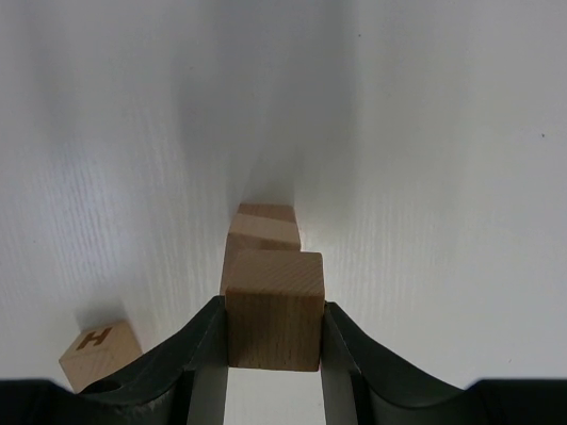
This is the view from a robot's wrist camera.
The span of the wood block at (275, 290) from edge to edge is 3 centimeters.
